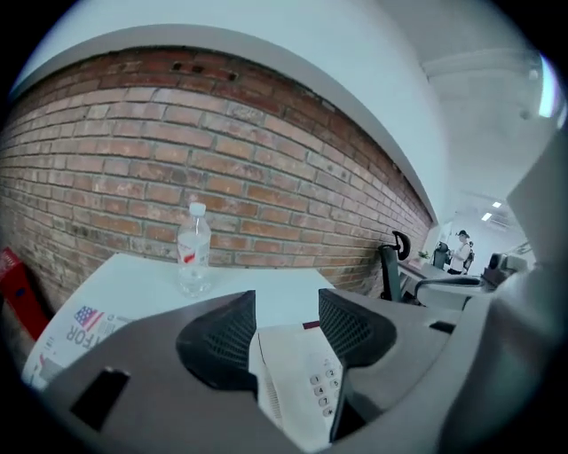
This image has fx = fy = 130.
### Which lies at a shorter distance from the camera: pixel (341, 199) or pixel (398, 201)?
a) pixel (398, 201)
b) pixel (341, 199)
b

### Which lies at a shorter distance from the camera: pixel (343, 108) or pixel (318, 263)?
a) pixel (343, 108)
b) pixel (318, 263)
a

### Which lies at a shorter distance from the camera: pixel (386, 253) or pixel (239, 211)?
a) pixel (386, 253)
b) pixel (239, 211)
b

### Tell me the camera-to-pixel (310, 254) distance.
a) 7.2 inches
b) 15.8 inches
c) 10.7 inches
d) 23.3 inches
d

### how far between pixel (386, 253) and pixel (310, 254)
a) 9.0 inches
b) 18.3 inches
b

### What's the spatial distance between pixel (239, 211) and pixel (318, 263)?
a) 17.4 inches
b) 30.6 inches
a

